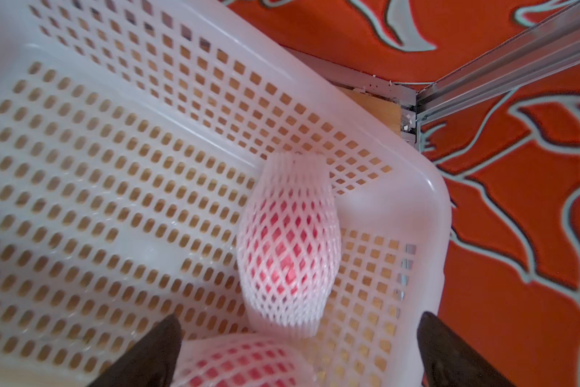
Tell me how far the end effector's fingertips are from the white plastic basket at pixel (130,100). 20.2 centimeters.
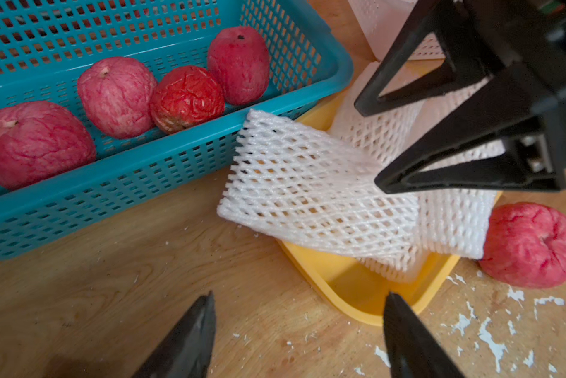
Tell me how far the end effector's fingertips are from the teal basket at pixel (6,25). 38.2 centimeters.
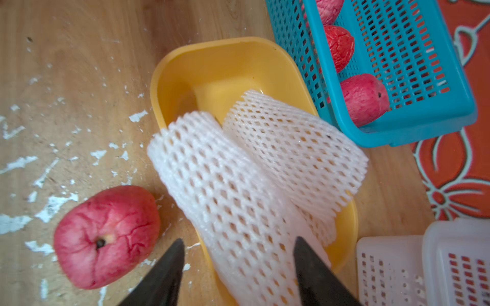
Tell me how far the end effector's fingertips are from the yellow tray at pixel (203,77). 18.3 centimeters.
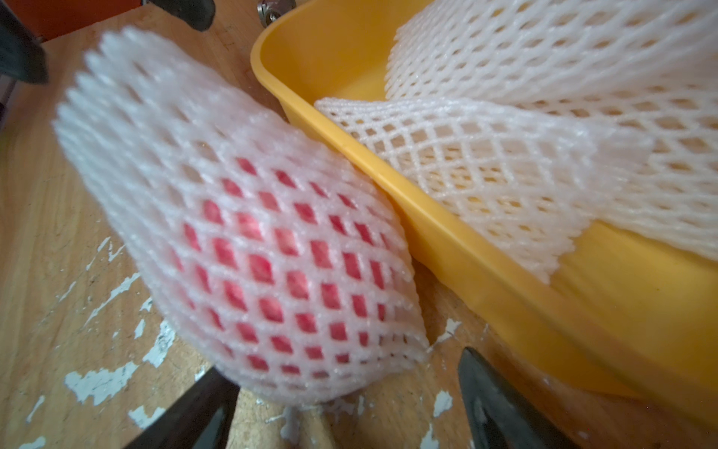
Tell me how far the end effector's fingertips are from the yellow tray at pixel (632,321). 11.9 centimeters.
